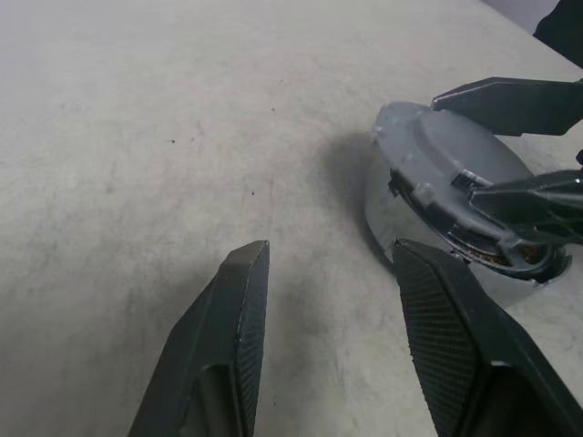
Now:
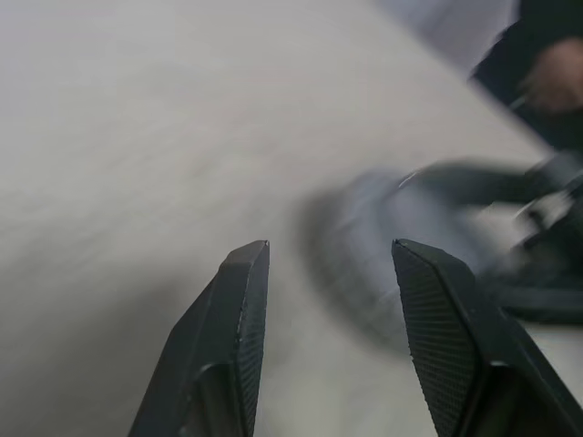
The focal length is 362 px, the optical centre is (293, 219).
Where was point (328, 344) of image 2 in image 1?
hidden
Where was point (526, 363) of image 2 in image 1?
on the gripper
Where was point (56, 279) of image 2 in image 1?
[162, 250]
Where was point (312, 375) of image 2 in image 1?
hidden
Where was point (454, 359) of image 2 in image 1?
on the gripper
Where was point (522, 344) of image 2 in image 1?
on the gripper
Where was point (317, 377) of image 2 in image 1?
hidden
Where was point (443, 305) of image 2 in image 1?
on the gripper
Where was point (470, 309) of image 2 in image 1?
on the gripper
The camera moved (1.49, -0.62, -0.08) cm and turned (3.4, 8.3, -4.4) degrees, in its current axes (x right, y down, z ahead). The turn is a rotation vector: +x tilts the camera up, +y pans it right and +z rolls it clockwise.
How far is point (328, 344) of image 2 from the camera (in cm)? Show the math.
In image 1: hidden, so can't triangulate
Estimated depth ≈ 14.9 cm
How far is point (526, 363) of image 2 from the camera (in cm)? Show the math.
In image 1: it moves with the camera, so can't triangulate
Estimated depth ≈ 5.8 cm
